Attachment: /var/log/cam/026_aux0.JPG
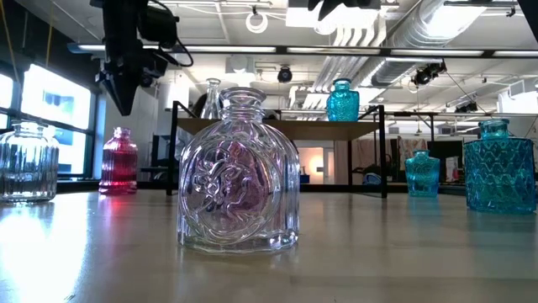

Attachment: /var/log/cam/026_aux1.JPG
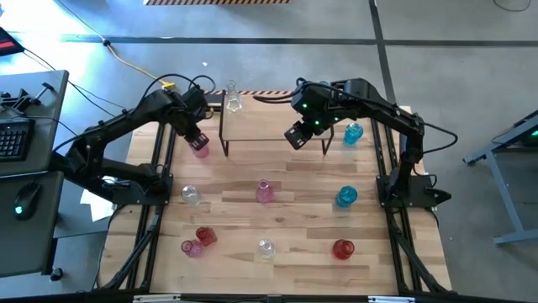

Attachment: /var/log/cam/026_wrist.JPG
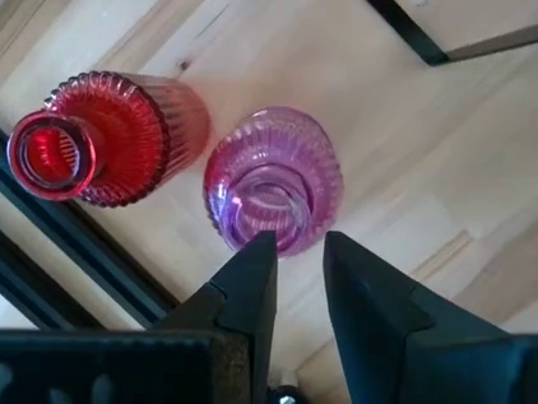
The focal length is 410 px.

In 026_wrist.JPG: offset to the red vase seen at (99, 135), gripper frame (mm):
left 68, up 21 and forward 42
